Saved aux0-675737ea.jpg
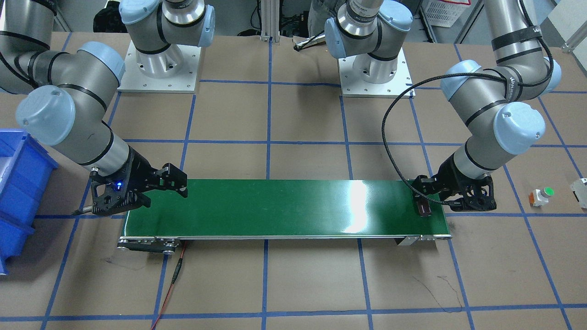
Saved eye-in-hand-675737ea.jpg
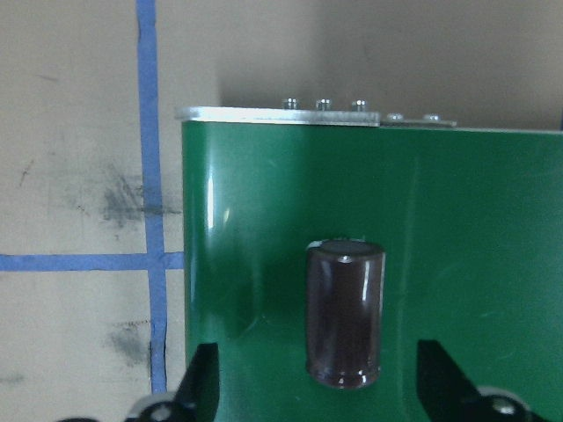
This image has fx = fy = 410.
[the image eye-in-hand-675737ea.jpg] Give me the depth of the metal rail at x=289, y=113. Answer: 16.3 centimetres.
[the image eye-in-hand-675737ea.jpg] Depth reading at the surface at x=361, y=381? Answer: 17.2 centimetres.
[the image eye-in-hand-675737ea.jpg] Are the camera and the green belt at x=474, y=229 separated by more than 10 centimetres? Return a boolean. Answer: True
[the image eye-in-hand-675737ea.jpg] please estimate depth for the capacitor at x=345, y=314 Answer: 16.5 centimetres.
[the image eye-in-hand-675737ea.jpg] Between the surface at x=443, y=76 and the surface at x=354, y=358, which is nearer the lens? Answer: The surface at x=354, y=358.
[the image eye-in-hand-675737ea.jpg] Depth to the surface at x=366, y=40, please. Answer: 22.6 centimetres.
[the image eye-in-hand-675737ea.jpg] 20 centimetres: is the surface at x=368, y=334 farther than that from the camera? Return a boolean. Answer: False
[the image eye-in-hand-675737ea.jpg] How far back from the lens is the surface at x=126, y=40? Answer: 21.8 centimetres.
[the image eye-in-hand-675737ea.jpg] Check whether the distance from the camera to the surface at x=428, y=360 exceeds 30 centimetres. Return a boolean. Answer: False
